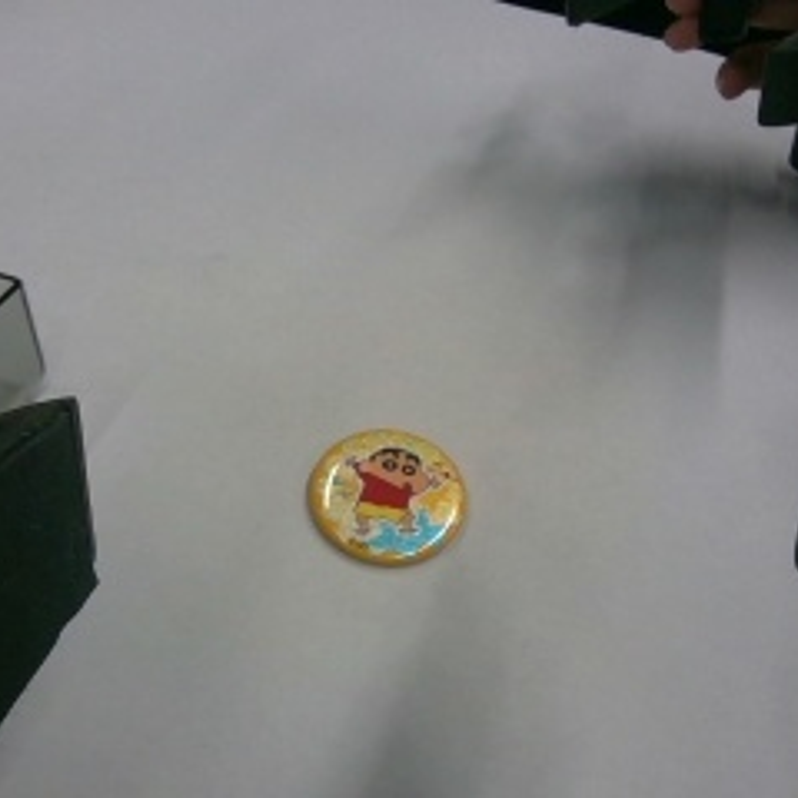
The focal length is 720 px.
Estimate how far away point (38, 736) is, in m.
0.156
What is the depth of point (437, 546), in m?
0.196
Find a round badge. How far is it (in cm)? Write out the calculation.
Location: (387, 497)
Edge pixels: (310, 497), (463, 497)
Span in the image = 463 − 310 = 153 px
Real span ≈ 4.3 cm
Distance from the camera = focal length × real span / span in the image = 720 × 4.3 / 153 = 20.2 cm
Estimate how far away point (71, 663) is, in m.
0.167
